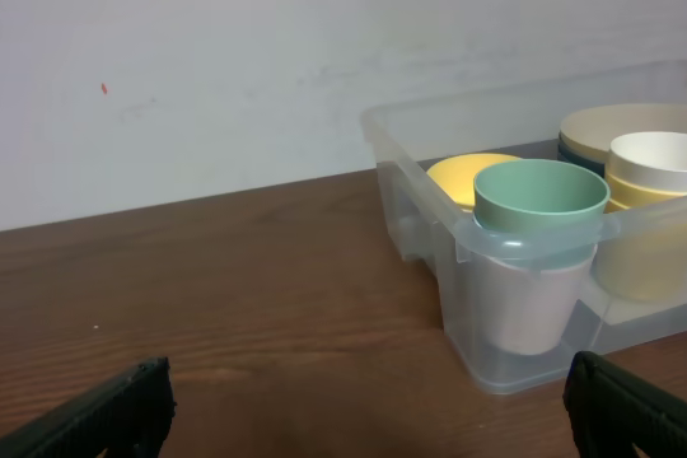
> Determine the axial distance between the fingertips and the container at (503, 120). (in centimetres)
38.1 cm.
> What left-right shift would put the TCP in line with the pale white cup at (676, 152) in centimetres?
Right by 22.9 cm.
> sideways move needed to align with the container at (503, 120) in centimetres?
Right by 15.4 cm.
